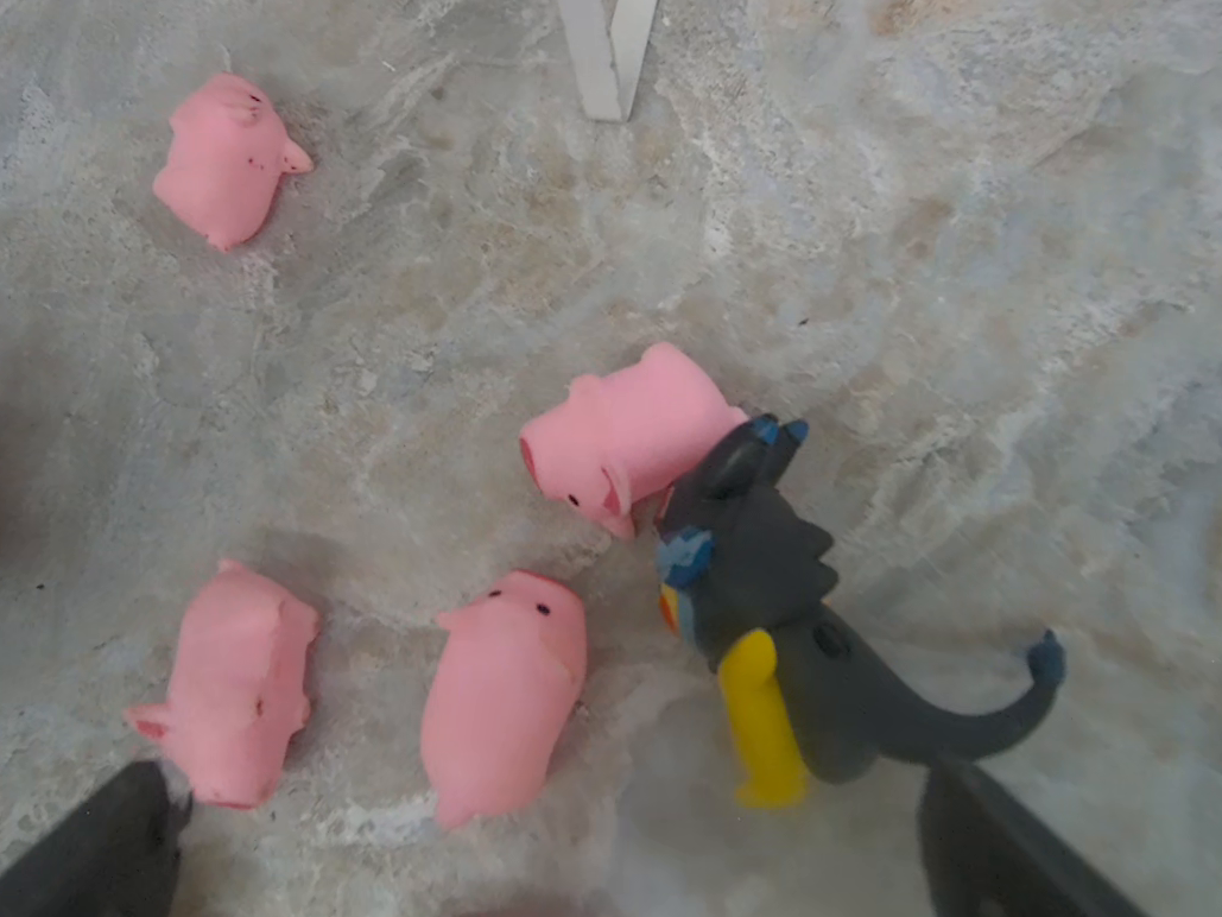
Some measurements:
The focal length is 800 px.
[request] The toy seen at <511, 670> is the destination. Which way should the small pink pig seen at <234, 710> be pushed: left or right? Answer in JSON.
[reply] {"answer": "right"}
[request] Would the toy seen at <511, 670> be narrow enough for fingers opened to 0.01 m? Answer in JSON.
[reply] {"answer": false}
